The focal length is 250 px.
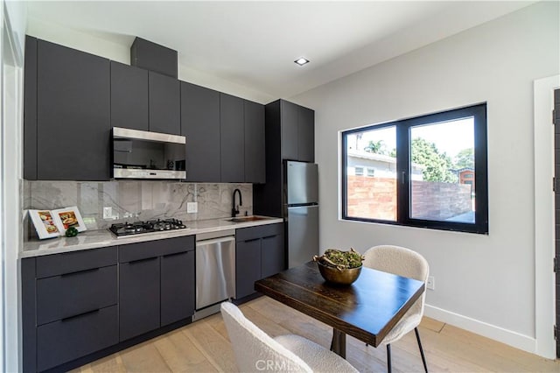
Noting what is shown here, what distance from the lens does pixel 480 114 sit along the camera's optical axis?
2.15 meters

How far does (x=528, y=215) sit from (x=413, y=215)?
0.86 meters

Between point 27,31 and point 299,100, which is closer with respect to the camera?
point 27,31

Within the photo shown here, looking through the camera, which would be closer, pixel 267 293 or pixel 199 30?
pixel 267 293

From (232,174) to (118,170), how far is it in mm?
1146

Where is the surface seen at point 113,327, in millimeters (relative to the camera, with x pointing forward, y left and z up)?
(1851, 1254, -1056)

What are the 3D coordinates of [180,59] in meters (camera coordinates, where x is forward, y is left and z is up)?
(2.72, 1.10, 1.40)

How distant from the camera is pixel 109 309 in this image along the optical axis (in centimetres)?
184

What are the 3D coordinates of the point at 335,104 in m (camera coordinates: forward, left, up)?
(3.24, -0.73, 1.08)

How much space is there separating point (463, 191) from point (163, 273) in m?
2.78

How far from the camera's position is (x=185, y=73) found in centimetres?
289

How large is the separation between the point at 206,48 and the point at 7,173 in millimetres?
1926

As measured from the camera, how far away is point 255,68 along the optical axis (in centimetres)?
295

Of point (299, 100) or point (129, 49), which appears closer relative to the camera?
point (129, 49)

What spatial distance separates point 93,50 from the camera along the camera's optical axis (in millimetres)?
2283

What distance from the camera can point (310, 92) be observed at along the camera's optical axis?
11.7 feet

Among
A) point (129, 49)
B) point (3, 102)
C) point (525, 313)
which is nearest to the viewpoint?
point (3, 102)

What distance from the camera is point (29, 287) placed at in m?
1.54

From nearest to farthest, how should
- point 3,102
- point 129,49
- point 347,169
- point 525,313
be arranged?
point 3,102, point 525,313, point 129,49, point 347,169

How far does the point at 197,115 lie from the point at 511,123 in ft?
9.16

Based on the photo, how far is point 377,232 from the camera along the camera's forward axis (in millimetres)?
2805

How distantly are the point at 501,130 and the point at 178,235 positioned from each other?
286 centimetres

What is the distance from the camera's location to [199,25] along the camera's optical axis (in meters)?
2.14
